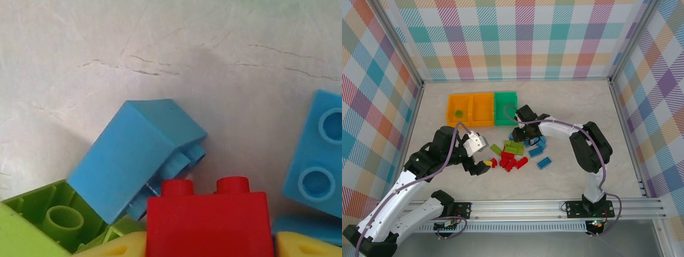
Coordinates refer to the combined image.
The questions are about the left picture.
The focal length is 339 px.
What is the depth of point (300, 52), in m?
0.109
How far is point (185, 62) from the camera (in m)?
0.120
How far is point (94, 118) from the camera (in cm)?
13.1
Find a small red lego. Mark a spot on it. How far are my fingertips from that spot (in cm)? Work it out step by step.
Where the fingertips would meet: pixel (213, 250), depth ≈ 9.3 cm
Small red lego: pixel (209, 235), depth ≈ 8.1 cm
Ahead = object depth - fingertip depth = 8.1 - 9.3 = -1.2 cm
Right of the fingertips ≈ -0.1 cm
Down from the fingertips ≈ -0.8 cm
Distance = sqrt(ahead^2 + right^2 + down^2) = sqrt((-1.2)^2 + (-0.1)^2 + (-0.8)^2) = 1.4 cm
